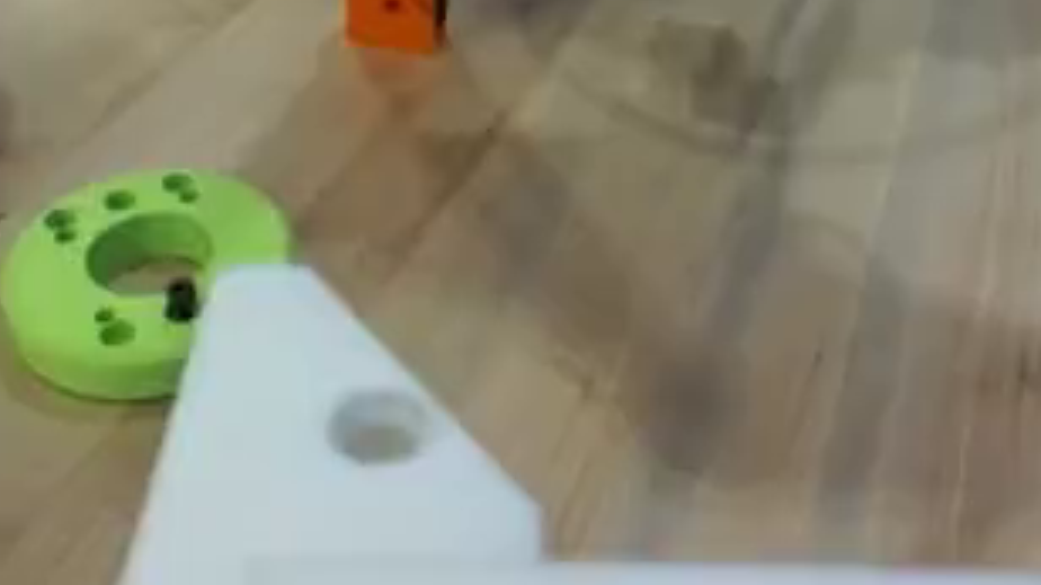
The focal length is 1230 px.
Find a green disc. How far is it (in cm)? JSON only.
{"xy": [103, 339], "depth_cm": 36.0}
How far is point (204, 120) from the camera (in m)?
0.47
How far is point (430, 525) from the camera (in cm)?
12.3
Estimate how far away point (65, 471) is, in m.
0.34
